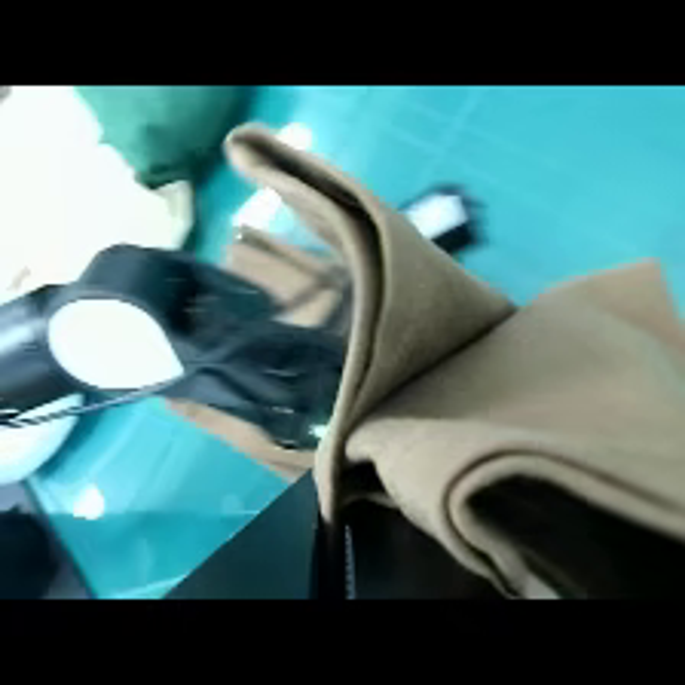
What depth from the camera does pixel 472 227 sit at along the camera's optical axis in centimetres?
47.7

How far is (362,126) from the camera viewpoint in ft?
1.772

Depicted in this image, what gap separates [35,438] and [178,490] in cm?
20.4

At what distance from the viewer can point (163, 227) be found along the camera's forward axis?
677mm

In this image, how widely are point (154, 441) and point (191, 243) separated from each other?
0.191 metres

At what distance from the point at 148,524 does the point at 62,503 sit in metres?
0.142

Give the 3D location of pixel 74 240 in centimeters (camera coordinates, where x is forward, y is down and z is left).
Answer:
(77.2, -15.5, 24.5)

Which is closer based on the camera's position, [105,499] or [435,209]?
[435,209]

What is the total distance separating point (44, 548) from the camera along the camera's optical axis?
73.5 centimetres

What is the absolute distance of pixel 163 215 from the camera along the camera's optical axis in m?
0.680

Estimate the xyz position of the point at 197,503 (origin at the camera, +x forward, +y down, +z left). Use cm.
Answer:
(60.7, 10.6, 8.7)

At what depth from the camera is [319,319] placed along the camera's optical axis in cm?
54.8

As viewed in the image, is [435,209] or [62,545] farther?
[62,545]

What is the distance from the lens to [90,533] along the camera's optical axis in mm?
698

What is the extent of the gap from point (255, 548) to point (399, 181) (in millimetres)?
435

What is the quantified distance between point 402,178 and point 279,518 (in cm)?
42.2

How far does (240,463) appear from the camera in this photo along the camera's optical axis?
58.2 centimetres

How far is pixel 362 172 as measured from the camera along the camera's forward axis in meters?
0.543

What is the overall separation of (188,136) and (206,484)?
32.5 cm

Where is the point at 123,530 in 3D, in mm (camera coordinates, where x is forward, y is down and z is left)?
(666, 143, 165)
